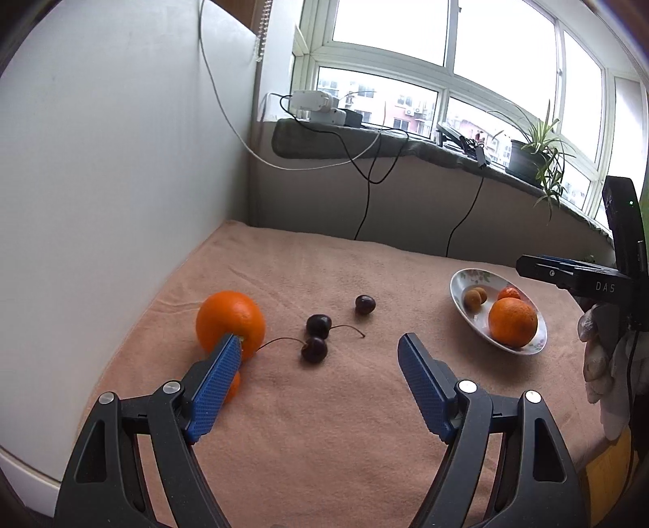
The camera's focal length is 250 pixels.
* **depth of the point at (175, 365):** 196 mm
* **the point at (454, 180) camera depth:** 490 mm
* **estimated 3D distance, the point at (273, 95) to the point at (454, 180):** 485 mm
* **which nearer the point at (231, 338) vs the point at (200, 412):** the point at (200, 412)
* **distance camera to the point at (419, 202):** 523 mm
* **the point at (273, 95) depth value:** 505 mm
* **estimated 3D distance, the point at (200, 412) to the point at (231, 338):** 42 mm
